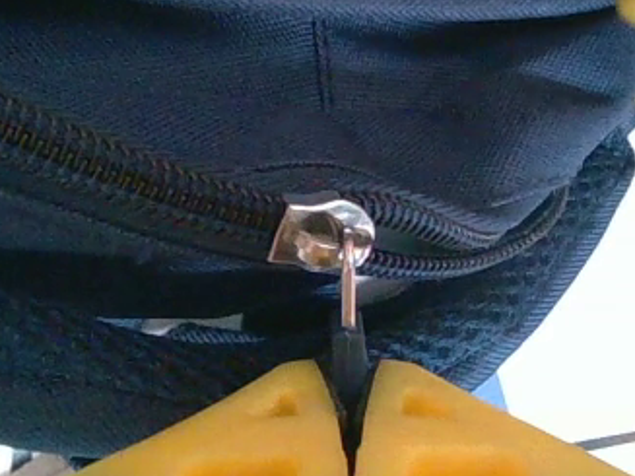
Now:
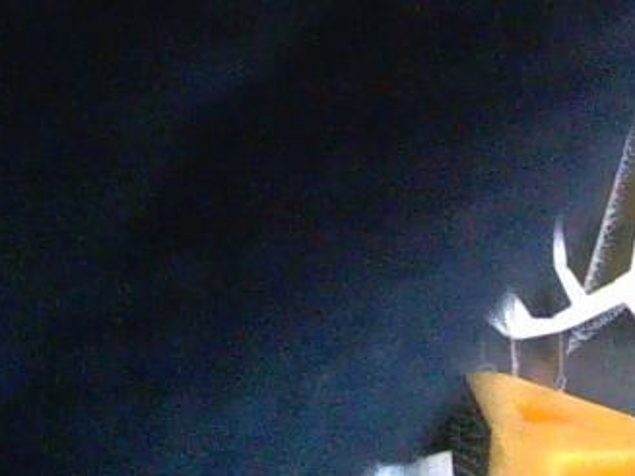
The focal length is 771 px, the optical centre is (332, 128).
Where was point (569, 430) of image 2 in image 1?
on the gripper
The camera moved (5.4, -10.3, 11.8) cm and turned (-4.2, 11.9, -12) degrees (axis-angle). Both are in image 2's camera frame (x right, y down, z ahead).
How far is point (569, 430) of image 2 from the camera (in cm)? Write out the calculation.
Match in image 1: it moves with the camera, so can't triangulate
Depth ~ 7.5 cm
